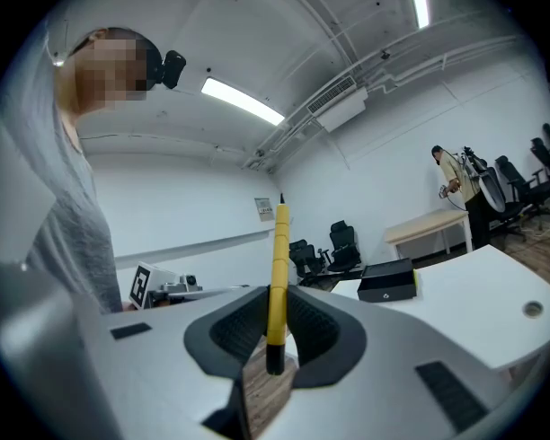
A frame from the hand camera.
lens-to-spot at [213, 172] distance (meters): 2.37
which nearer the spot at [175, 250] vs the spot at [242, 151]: spot at [175, 250]
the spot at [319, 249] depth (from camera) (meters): 2.72
